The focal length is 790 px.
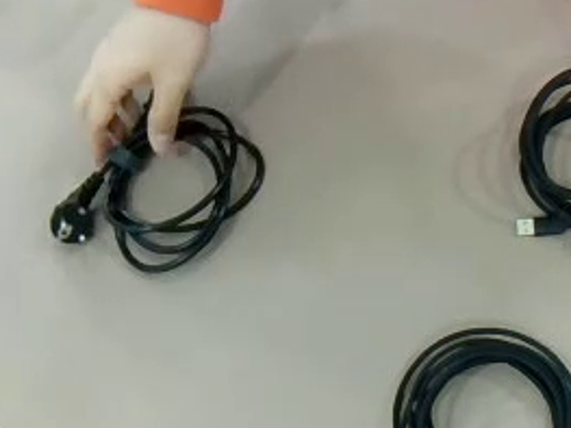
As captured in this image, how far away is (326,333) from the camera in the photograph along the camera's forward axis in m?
0.57

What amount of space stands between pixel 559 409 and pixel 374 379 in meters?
0.13

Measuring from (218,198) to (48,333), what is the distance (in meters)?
0.18

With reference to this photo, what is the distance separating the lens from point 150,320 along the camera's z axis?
611 mm

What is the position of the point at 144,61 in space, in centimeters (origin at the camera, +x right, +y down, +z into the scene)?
(-10.9, -11.7, 59.6)

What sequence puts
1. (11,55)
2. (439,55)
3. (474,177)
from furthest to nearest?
(11,55), (439,55), (474,177)

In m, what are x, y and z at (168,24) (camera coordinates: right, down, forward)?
(-0.092, -0.145, 0.593)

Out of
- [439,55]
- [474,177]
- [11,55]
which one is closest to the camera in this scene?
[474,177]

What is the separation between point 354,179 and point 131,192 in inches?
7.52

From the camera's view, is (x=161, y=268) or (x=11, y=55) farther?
(x=11, y=55)

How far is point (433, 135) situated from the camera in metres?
0.62

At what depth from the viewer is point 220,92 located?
2.243 feet

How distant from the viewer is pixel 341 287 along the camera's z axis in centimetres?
58.2

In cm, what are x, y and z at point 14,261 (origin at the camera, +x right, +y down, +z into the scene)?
(-24.0, 3.6, 67.0)

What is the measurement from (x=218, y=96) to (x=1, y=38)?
0.923ft

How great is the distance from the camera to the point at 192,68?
0.60m

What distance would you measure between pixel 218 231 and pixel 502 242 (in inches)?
8.73

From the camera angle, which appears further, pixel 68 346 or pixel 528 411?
pixel 68 346

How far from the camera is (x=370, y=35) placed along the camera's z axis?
671 millimetres

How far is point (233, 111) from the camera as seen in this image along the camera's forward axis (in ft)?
2.21

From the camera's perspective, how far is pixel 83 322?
0.63 meters

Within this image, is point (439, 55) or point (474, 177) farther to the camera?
point (439, 55)

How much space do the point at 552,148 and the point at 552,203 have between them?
56mm
